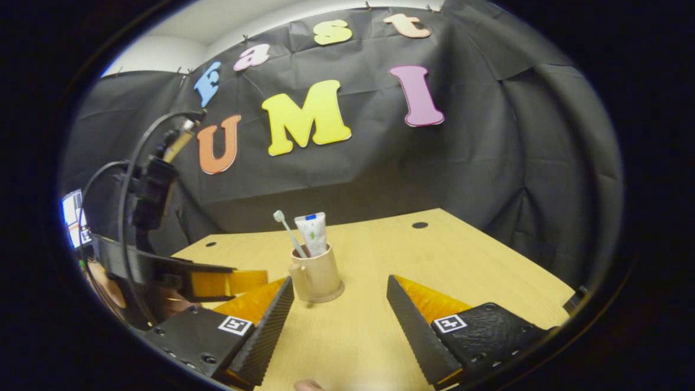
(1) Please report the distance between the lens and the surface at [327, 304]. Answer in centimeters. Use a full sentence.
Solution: The camera sees the surface at [327, 304] at a depth of 28.8 cm.
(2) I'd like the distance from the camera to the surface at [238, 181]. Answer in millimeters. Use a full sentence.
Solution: The range from the camera to the surface at [238, 181] is 753 mm.
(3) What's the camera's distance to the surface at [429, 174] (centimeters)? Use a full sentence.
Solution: The camera is separated from the surface at [429, 174] by 66.8 cm.
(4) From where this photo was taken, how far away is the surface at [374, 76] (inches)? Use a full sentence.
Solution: In this image, the depth of the surface at [374, 76] is roughly 24.9 in.
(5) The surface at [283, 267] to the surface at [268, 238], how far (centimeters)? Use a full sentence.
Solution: Measured point to point, the surface at [283, 267] and the surface at [268, 238] are 26.2 cm apart.
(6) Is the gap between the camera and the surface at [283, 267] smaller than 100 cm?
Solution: yes
